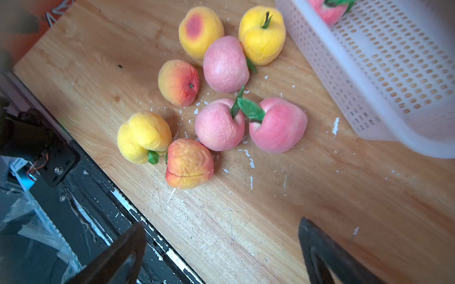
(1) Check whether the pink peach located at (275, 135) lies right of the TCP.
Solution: Yes
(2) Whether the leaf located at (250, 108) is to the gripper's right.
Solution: Yes
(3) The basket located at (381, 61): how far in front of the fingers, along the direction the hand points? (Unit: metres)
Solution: 0.227 metres
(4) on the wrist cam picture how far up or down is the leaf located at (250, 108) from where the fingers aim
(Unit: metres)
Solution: Up by 0.026 metres
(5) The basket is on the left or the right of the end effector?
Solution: Right
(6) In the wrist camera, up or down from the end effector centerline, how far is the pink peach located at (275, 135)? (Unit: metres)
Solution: Up by 0.003 metres
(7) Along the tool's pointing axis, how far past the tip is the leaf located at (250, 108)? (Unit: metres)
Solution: 0.150 metres
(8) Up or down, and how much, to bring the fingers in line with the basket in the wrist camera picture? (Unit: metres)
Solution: Up by 0.077 metres
